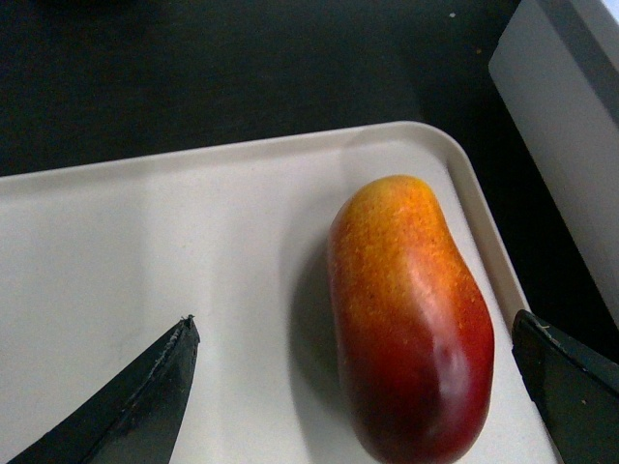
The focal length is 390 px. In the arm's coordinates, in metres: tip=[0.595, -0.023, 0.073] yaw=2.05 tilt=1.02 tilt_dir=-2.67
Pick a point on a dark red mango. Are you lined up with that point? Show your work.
Dark red mango: at (411, 323)
Where the gripper would land, going straight down: (346, 356)
Error right in the image ≈ 0.022 m
Error up in the image ≈ 0.009 m
Image right, in the arm's axes = (cos(yaw), sin(yaw)) = (cos(2.05), sin(2.05)) = (-0.461, 0.887)
Image up, in the arm's axes = (-sin(yaw), cos(yaw)) = (-0.887, -0.461)
Move = error right × image right + error up × image up = 0.022 × (-0.461, 0.887) + 0.009 × (-0.887, -0.461) = (-0.018, 0.015) m
New position = tip + move = (0.595, -0.023) + (-0.018, 0.015) = (0.577, -0.008) m
Length of the move = √((-0.018)² + 0.015²) = 0.023 m
Lined up (within 0.02 m)? 0.023 ≥ 0.02, so no
